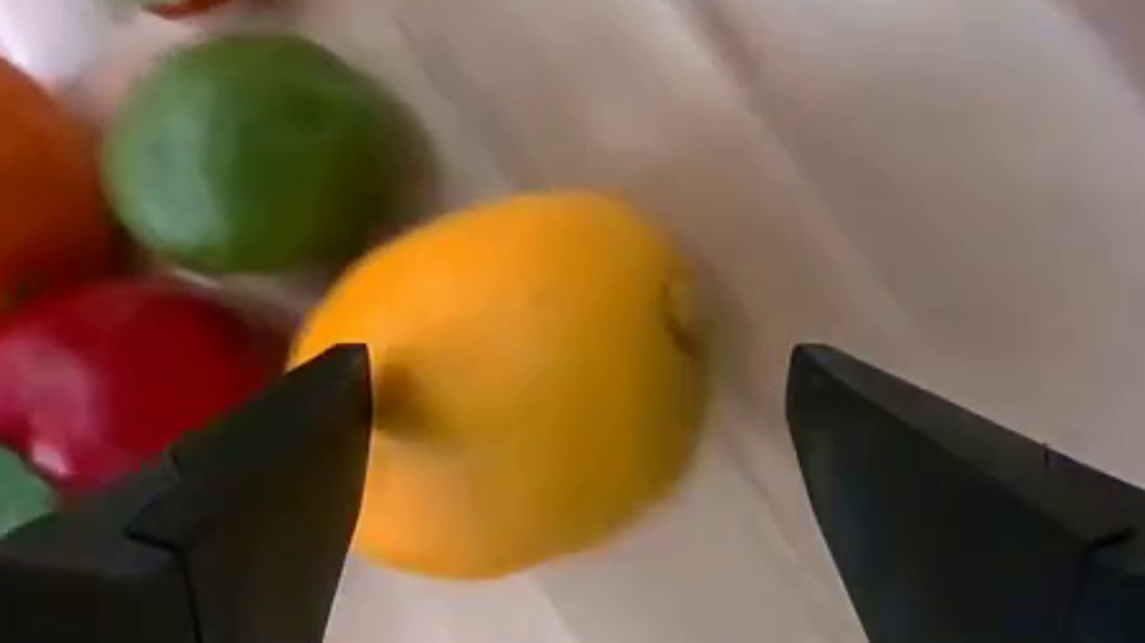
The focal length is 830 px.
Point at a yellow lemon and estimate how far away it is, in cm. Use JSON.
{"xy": [511, 377], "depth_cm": 11.1}
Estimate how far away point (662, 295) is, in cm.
12.1
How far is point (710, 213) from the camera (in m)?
0.145
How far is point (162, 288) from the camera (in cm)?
16.2
